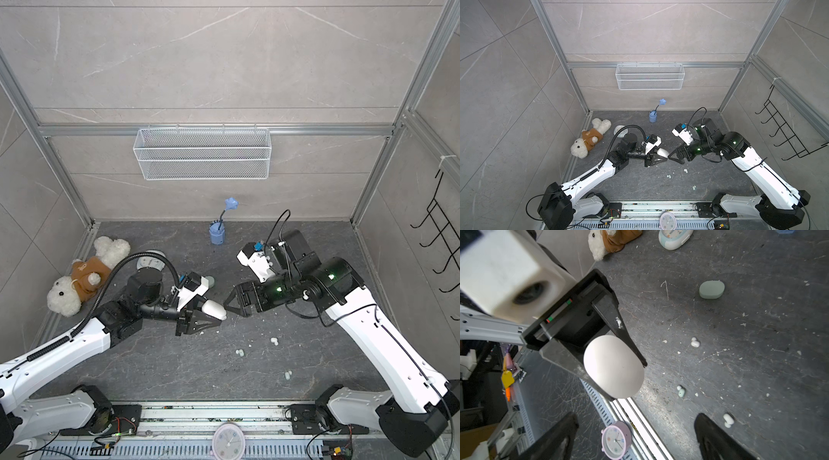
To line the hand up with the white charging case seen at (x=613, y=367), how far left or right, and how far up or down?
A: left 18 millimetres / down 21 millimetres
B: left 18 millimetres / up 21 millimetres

B: left 18 millimetres / up 21 millimetres

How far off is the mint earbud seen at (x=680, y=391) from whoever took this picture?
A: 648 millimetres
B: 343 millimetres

B: 343 millimetres

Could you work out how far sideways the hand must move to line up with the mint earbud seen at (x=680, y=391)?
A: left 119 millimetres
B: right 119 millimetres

B: right 119 millimetres

